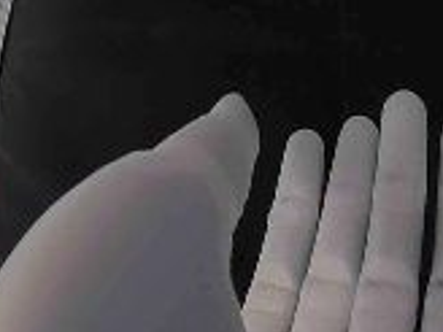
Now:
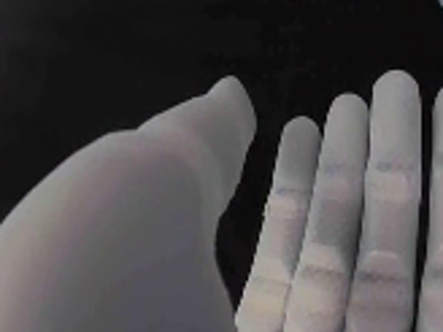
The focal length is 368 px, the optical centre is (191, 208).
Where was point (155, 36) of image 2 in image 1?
out of view
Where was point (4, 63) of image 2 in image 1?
[45, 67]
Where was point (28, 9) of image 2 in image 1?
[53, 4]
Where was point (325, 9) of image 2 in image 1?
out of view
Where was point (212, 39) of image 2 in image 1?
out of view
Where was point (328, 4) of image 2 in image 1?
out of view
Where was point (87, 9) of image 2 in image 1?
out of view
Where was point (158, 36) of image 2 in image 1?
out of view
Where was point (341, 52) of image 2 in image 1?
out of view
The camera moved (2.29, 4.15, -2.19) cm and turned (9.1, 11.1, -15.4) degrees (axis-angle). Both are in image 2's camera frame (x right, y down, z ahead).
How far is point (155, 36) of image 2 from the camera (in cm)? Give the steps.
In image 1: out of view, so can't triangulate
Estimated depth ~ 87.4 cm
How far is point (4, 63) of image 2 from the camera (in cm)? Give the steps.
In image 1: (45, 67)
Lens distortion: too large to triangulate
Estimated depth ~ 104.7 cm
